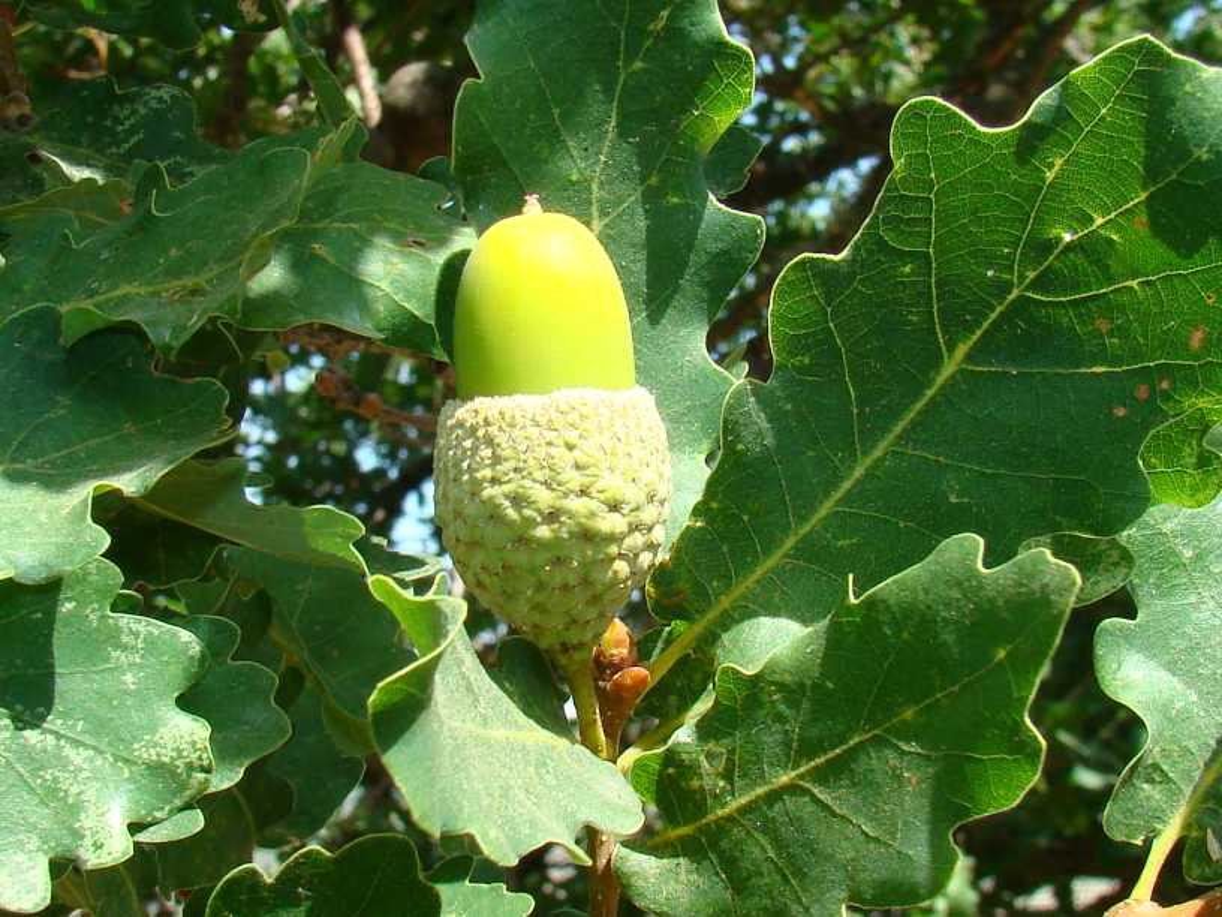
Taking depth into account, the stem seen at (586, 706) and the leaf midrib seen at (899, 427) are 3.1 cm apart.
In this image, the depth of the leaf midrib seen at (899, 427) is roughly 17.4 cm.
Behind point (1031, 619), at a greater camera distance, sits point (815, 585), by 2.5 cm.
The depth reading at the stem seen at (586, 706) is 17.3 cm.
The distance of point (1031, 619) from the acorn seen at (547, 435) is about 3.6 cm.
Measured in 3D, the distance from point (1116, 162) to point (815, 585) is 3.8 cm.
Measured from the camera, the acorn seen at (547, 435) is 16.3 cm away.
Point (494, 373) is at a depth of 16.8 cm.
